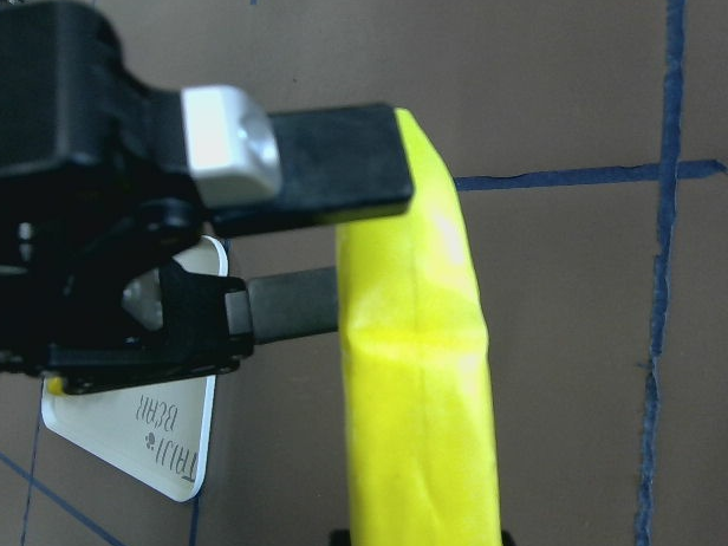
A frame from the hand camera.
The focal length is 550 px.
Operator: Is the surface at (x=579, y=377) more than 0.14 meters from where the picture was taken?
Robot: Yes.
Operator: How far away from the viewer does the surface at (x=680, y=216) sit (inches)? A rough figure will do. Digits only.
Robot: 12
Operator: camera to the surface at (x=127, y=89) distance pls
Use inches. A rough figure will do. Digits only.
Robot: 4
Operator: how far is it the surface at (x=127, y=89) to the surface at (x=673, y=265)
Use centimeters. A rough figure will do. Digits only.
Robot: 30
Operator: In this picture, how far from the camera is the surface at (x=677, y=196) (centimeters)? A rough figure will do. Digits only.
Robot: 30
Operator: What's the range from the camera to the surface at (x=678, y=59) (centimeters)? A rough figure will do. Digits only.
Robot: 31
